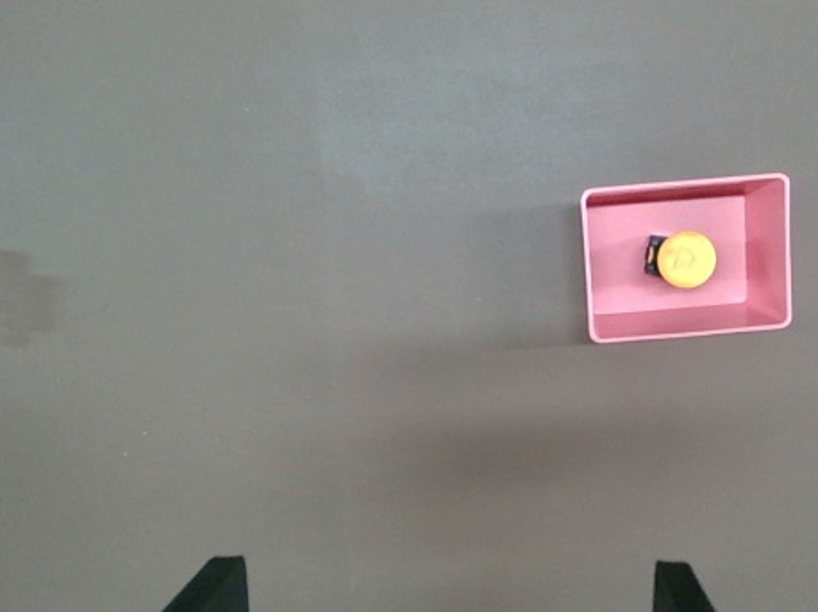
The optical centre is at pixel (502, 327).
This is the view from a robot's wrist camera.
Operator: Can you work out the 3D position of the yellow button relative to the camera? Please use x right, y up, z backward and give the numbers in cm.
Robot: (12.5, 4.7, -46.9)
